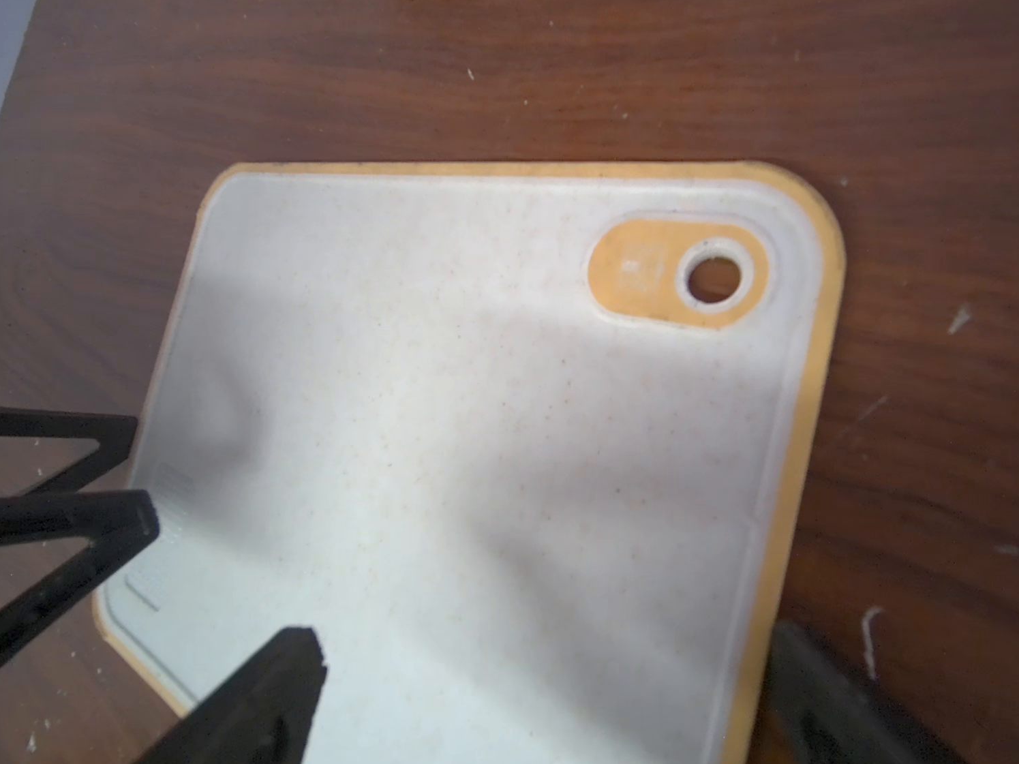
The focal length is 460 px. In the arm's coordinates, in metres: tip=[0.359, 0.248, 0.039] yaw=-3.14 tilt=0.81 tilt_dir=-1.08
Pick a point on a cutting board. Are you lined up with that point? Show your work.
Cutting board: pixel (471, 457)
Spot straight below the gripper: (563, 613)
Gap right in the picture: about -0.027 m
Gap up in the picture: about 0.036 m
Picture right, in the arm's axes = (cos(yaw), sin(yaw)) = (cos(-3.14), sin(-3.14)) = (-1.000, -0.002)
Picture up, in the arm's axes = (-sin(yaw), cos(yaw)) = (0.002, -1.000)
Move = gap right * picture right + gap up * picture up = -0.027 * (-1.000, -0.002) + 0.036 * (0.002, -1.000) = (0.027, -0.036) m
Goal = tip + move = (0.359, 0.248) + (0.027, -0.036) = (0.386, 0.212) m
Distance to move = sqrt(0.027^2 + (-0.036)^2) = 0.045 m
Lined up (within 0.02 m)? 0.045 >= 0.02, so no
